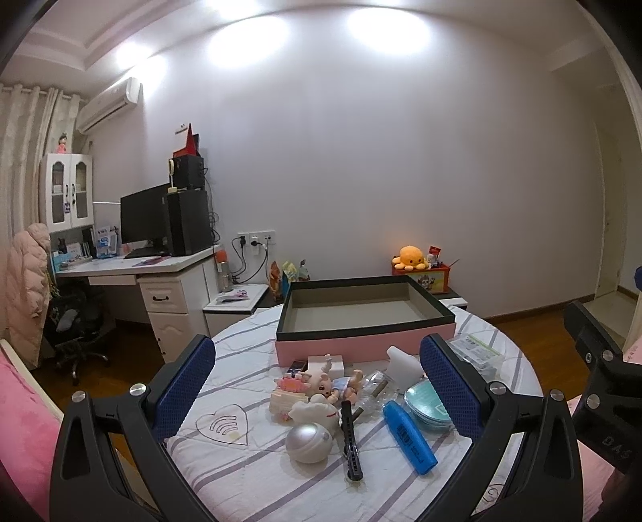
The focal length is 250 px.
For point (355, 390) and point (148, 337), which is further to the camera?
point (148, 337)

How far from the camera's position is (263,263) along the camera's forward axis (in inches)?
61.83

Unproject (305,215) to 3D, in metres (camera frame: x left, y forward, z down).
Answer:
(0.061, 1.492, -0.299)

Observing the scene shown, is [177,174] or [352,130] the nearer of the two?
[177,174]

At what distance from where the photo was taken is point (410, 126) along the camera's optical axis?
131.0 cm

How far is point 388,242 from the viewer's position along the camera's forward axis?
58.89 inches

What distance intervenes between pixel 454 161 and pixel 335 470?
5.604 feet

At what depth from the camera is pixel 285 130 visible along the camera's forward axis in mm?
1374

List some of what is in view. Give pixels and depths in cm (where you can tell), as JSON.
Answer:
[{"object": "black clip", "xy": [351, 442], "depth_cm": 19.2}, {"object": "round table", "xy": [249, 474]}, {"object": "silver ball", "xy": [309, 444], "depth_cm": 17.6}, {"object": "small doll", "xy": [333, 386], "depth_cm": 27.5}, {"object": "blue highlighter", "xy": [409, 438], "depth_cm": 18.5}, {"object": "teal oval case", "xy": [427, 406], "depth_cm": 21.1}]

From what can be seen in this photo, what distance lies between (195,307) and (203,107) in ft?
4.442

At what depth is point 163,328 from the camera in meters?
1.144

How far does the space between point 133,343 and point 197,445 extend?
2.048m

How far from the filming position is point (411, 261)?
1311 mm

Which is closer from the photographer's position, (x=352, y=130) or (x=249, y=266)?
(x=352, y=130)

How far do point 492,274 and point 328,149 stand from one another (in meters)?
1.453

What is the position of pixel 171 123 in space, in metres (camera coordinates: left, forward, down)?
(1.068, 1.394, -1.044)

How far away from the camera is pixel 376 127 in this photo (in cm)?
133.2

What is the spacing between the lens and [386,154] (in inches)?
53.91
